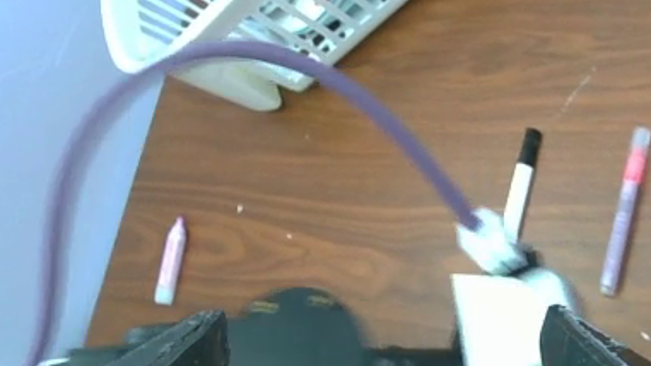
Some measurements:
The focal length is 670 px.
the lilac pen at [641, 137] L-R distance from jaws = 178 mm to the right
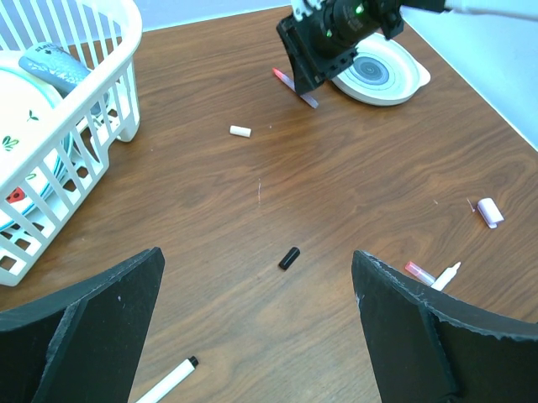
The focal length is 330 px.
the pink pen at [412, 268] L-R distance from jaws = 194 mm to the right
